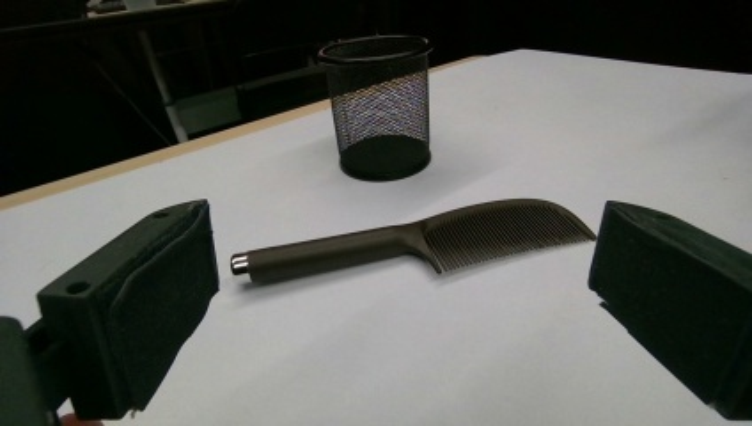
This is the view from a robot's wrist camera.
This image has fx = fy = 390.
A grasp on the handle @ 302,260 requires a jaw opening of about 18 mm.
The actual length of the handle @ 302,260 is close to 104 mm.
